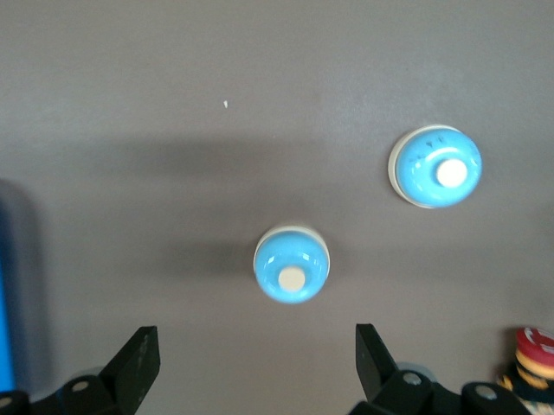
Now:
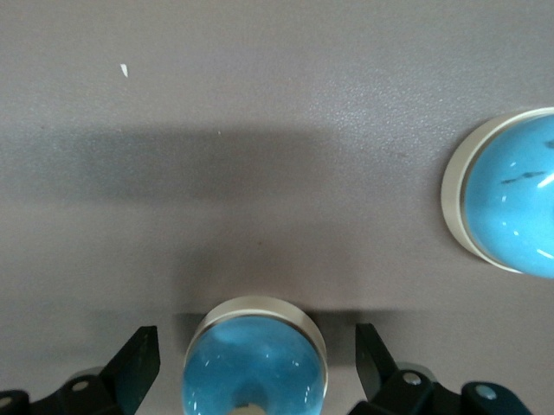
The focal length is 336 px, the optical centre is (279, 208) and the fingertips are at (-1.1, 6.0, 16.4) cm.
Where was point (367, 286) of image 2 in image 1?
[350, 219]
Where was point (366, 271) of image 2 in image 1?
[349, 211]
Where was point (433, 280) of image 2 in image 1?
[385, 215]
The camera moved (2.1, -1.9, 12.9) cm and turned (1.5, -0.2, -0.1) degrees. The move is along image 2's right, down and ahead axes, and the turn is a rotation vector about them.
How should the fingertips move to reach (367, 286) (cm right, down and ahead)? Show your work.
In image 1: (350, 219)
Lens distortion: small
Corrected for the turn = (350, 219) rotated by (-1.5, 0.2, 0.1) degrees = (351, 228)
Disparity in y = 228 - 286 = -58 px
Pixels from centre = 228 - 208 = 20 px
Depth = (focal length * move down - pixels from centre * move ahead) / disparity = (336 * (-1.9) - 20 * 12.9) / (-58) = (-638.4 - 258) / (-58) = -896.4 / (-58) = 15.5 cm
Right of the camera = (x - centre x) * depth / focal length = (367 - 279) * 15.5 / 336 = 4.1 cm
Down from the camera = (y - centre y) * depth / focal length = (286 - 208) * 15.5 / 336 = 3.6 cm
From the fingertips = (right, down, depth) - fingertips = (4.1, 3.6, 15.5) - (-1.1, 6.0, 16.4) = (5.2, -2.4, -0.9) cm
Between the fingers? no
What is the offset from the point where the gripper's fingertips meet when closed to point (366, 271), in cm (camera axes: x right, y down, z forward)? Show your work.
In image 1: (349, 211)
Lens distortion: small
Corrected for the turn = (349, 211) rotated by (-1.5, 0.2, 0.1) degrees = (350, 220)
Disparity in y = 220 - 271 = -51 px
Pixels from centre = 220 - 208 = 12 px
Depth = (focal length * move down - pixels from centre * move ahead) / disparity = (336 * (-1.9) - 12 * 12.9) / (-51) = (-638.4 - 154.8) / (-51) = -793.2 / (-51) = 15.6 cm
Right of the camera = (x - centre x) * depth / focal length = (366 - 279) * 15.6 / 336 = 4.0 cm
Down from the camera = (y - centre y) * depth / focal length = (271 - 208) * 15.6 / 336 = 2.9 cm
From the fingertips = (right, down, depth) - fingertips = (4.0, 2.9, 15.6) - (-1.1, 6.0, 16.4) = (5.1, -3.1, -0.8) cm
Between the fingers? no
